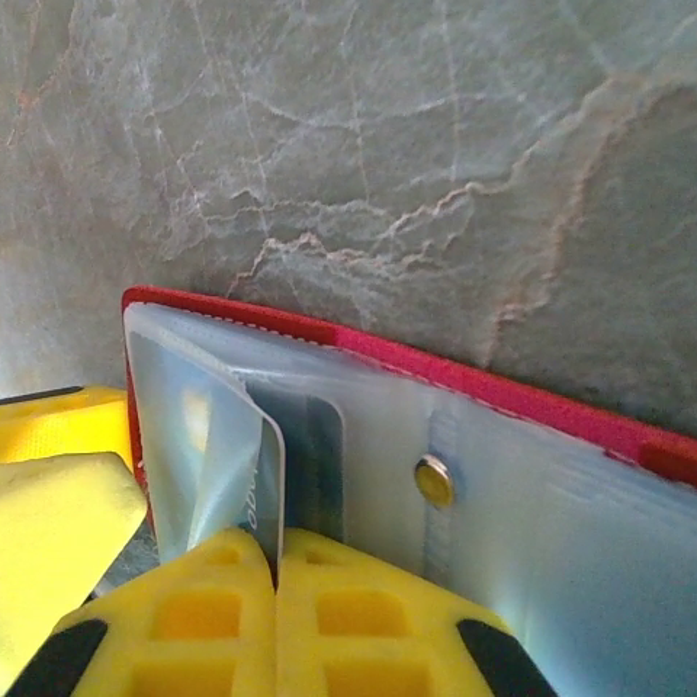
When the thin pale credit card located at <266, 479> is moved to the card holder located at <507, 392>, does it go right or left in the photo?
right
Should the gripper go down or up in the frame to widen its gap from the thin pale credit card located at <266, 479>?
down
